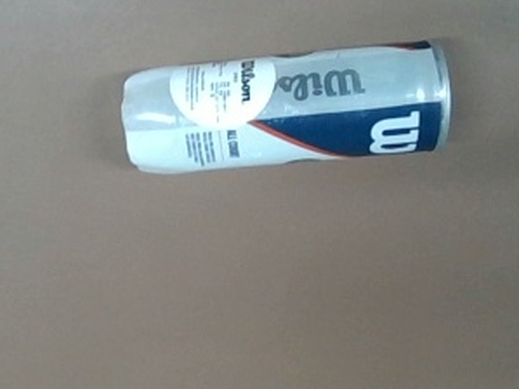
(1) How wide is the can located at (285, 108) from the gripper's point of view in m? Roughly is fine. Format: JSON
Solution: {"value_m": 0.07}
(2) Give the true size of the can located at (285, 108) along its longest axis. Give it in m. Roughly is fine. Format: JSON
Solution: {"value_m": 0.21}
